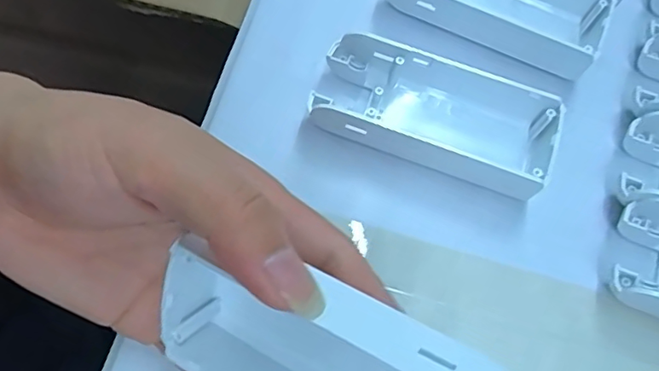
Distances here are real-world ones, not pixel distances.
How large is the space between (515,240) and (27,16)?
11.28 inches

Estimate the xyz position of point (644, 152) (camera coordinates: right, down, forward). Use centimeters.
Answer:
(15.0, -1.6, 26.7)

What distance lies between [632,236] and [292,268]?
17.8cm

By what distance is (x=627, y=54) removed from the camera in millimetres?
294

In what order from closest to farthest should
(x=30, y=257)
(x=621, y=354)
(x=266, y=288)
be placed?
(x=266, y=288) → (x=30, y=257) → (x=621, y=354)

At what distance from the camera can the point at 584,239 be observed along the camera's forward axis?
0.25 m

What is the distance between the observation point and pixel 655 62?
282mm

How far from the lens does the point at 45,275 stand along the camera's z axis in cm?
18.6

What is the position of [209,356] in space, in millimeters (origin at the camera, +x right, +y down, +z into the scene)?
(-40, 57, 185)

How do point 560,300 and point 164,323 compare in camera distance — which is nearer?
point 164,323

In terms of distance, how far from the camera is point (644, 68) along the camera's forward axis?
11.26 inches

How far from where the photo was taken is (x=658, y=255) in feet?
0.83

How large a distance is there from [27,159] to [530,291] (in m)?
0.20

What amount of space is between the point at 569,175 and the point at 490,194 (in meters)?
0.04

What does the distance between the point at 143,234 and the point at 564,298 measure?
17.6 centimetres

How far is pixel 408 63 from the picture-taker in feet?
0.85

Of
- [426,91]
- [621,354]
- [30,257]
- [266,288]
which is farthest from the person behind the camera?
[426,91]

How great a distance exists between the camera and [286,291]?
0.15m

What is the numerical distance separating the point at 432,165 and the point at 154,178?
0.466 feet

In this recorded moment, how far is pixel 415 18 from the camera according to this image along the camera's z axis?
0.946 ft

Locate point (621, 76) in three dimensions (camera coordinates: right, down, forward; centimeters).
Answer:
(15.1, -5.7, 28.8)

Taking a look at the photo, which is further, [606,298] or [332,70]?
[332,70]

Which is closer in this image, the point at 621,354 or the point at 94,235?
the point at 94,235
